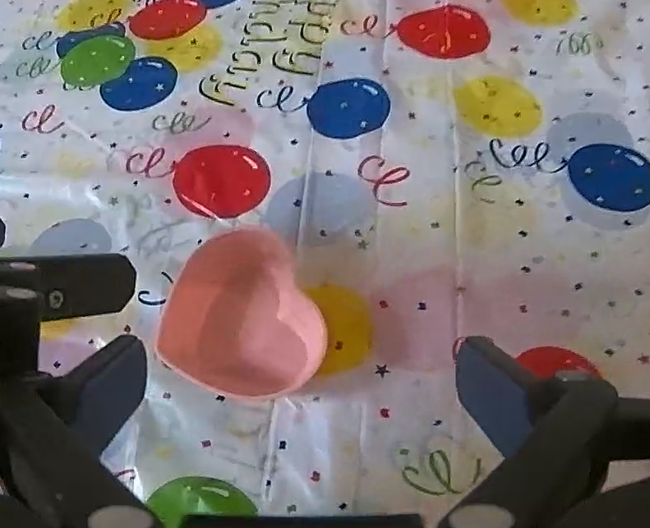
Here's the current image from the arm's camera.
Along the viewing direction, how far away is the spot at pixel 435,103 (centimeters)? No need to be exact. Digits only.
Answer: 30
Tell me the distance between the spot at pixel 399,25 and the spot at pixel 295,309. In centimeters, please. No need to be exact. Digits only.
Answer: 18
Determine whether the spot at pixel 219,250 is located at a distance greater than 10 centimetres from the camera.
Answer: yes
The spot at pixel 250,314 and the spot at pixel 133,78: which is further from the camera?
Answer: spot at pixel 133,78
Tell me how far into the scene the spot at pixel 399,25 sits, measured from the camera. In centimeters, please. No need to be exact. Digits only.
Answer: 32
